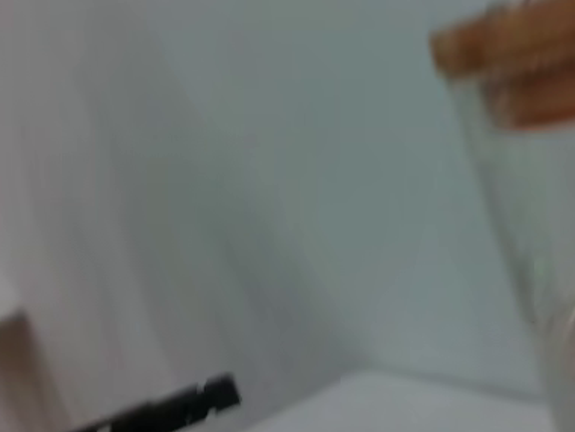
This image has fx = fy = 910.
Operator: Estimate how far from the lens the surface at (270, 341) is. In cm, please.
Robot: Roughly 112.1 centimetres from the viewpoint.
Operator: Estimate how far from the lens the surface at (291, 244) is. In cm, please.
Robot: Roughly 100.6 centimetres from the viewpoint.
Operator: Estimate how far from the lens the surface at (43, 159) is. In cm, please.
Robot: Roughly 153.1 centimetres from the viewpoint.
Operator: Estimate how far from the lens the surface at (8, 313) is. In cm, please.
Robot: Roughly 198.2 centimetres from the viewpoint.
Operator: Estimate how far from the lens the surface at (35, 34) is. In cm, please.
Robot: Roughly 137.7 centimetres from the viewpoint.
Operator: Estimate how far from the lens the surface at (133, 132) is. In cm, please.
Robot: Roughly 123.2 centimetres from the viewpoint.
